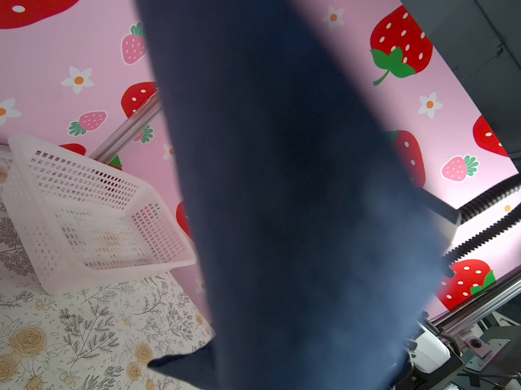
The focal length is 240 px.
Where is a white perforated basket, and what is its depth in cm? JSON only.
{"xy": [81, 205], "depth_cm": 55.1}
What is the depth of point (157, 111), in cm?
70.2
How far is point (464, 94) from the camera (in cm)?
63.6
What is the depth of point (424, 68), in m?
0.638
